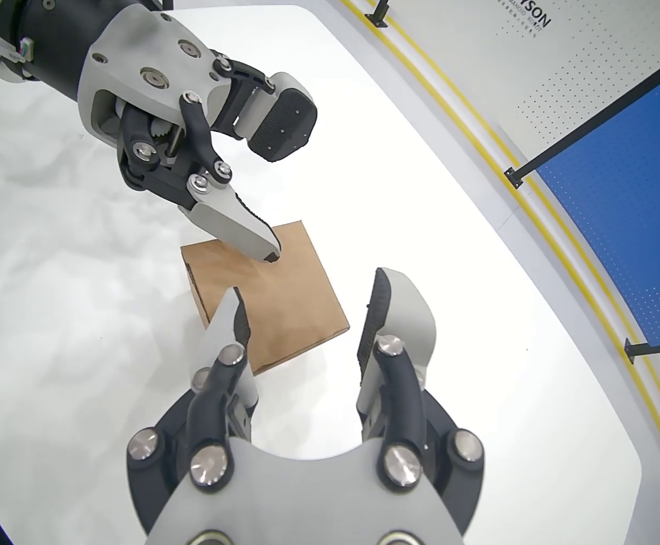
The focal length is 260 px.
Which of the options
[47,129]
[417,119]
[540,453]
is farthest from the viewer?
[417,119]

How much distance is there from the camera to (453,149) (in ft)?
5.37

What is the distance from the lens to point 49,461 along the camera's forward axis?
0.15 meters

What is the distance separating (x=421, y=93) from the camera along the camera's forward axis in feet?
5.75

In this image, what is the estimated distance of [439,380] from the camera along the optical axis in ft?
0.95

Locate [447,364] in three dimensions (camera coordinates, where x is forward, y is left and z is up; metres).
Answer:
(0.300, -0.134, -0.108)

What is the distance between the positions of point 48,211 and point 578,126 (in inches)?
86.27

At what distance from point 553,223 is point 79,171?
2.33 meters

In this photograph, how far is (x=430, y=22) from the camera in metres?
1.74

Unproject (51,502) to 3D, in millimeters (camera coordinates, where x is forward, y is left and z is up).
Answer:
(140, 182, -151)

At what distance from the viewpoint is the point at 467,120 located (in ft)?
5.78

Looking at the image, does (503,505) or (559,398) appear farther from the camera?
(559,398)

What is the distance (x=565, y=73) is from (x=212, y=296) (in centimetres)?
218.6

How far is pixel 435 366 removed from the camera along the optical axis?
29.2cm

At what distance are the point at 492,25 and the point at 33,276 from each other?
2391mm

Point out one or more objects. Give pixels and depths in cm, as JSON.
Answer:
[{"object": "carton", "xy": [287, 294], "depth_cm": 15.9}]

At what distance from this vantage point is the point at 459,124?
1750mm

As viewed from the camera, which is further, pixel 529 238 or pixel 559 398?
pixel 529 238
